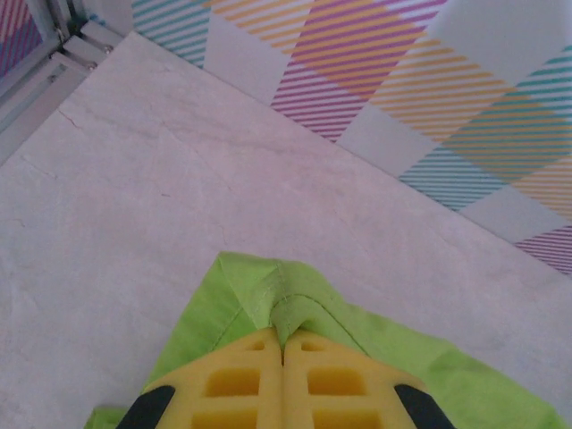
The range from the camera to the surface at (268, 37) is 0.33 m.
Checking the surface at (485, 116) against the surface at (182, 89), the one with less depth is the surface at (485, 116).
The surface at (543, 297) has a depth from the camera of 0.43 m.
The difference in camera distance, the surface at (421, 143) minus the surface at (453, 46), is 0.09 m.
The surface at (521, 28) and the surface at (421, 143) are 0.14 m apart.
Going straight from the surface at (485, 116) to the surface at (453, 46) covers 0.08 m.
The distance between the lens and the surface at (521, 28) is 0.24 m.
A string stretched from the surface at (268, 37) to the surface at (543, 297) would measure 0.44 m.
